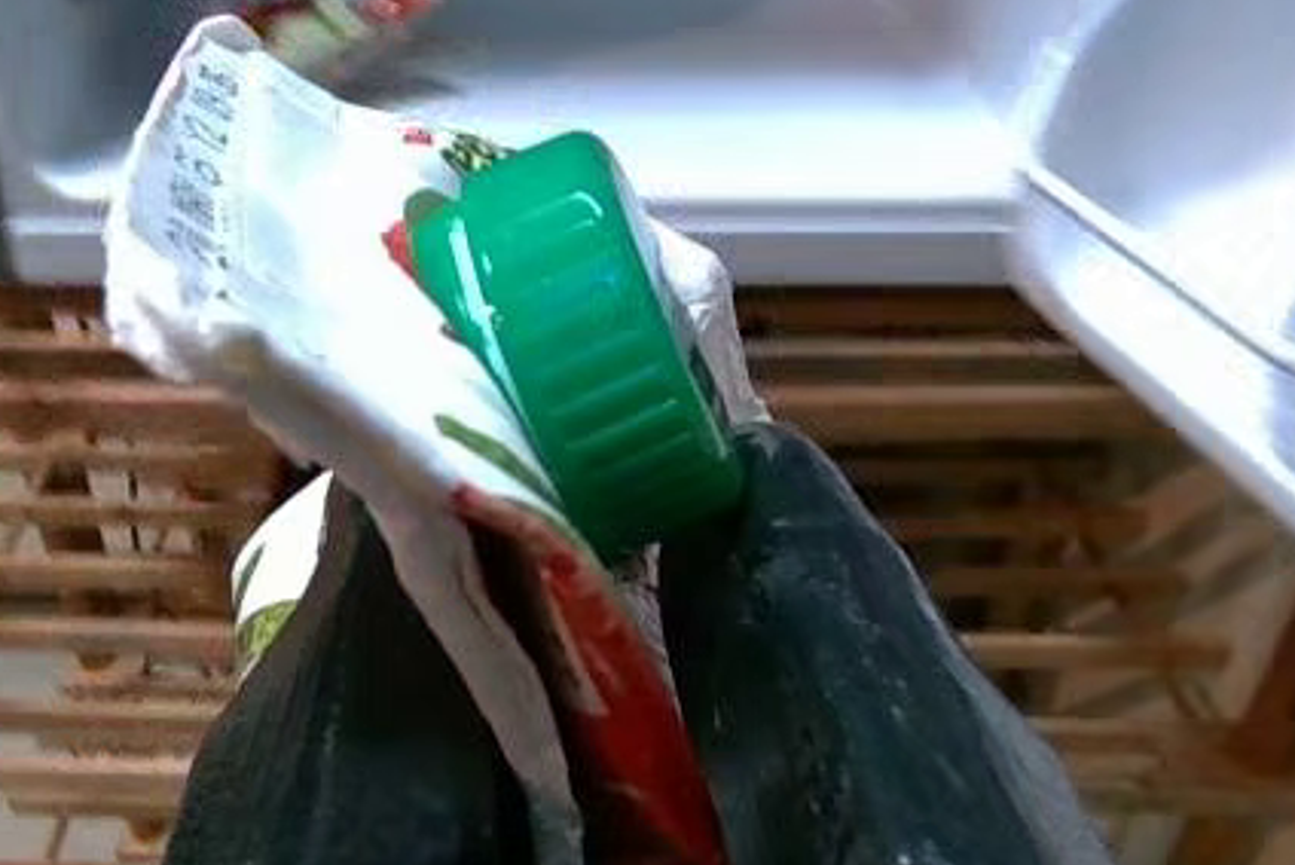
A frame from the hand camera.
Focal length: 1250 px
Could you tell me the width of the green cap at (542, 273)? Tell me briefly.
Maybe 0.012m.
depth from camera for the wooden rack at (930, 371)
Tell me briefly.
Depth: 0.403m.
So how far is the green cap at (542, 273) from the wooden rack at (930, 371)? Tell me briefly.
It comes to 0.358m.
